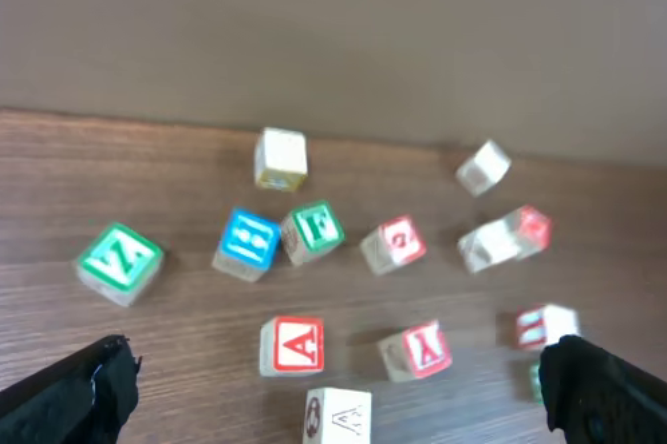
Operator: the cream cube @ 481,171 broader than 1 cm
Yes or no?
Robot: yes
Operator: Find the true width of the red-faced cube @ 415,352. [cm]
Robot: 3.0
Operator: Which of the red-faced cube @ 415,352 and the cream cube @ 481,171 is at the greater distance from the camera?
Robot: cream cube
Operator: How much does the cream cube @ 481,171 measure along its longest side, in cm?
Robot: 4.7
